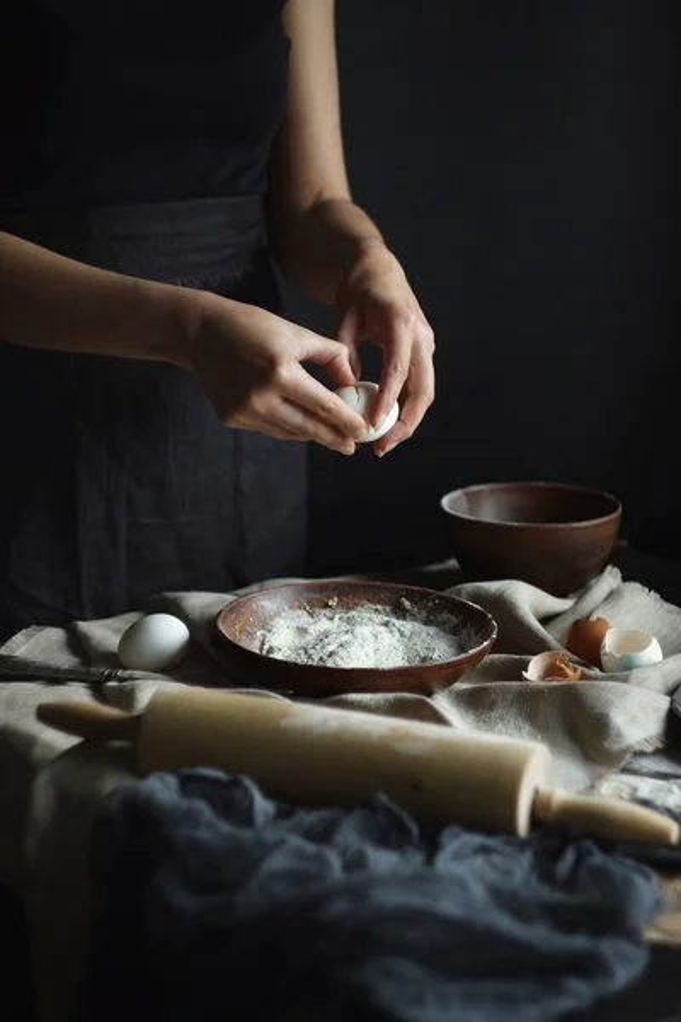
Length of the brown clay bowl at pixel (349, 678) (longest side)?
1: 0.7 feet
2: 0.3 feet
1: 0.7 feet
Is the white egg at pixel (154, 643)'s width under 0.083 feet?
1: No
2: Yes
1: No
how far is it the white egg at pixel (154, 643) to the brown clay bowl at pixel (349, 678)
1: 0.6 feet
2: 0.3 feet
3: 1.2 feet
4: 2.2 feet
1: 0.6 feet
